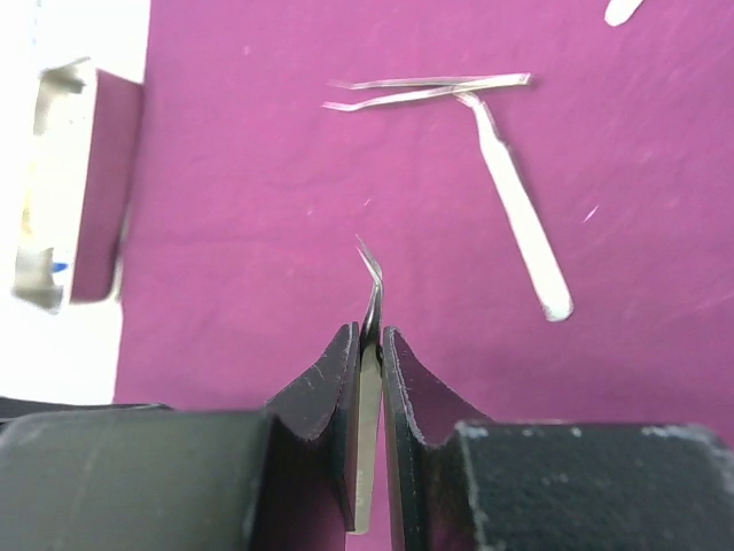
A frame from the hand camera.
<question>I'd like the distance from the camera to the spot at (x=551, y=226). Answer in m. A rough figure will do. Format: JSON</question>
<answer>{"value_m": 0.20}</answer>
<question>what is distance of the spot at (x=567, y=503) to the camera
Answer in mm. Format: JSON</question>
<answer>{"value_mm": 30}</answer>
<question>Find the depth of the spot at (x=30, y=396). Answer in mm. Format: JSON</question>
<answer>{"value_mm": 529}</answer>
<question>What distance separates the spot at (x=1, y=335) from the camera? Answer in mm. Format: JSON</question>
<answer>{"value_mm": 603}</answer>
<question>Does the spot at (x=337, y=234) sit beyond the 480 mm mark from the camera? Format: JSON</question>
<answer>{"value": false}</answer>
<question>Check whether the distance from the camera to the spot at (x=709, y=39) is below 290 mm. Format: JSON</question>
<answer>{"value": true}</answer>
